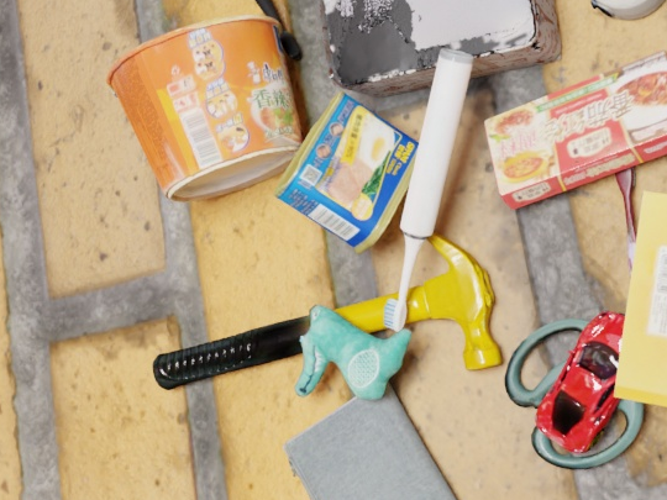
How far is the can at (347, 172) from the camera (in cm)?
88.8
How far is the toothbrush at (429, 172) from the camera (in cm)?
85.7
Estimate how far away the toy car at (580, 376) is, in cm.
81.6
